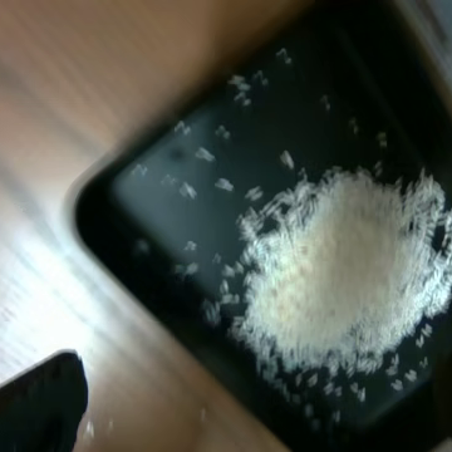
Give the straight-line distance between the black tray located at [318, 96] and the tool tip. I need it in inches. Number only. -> 7
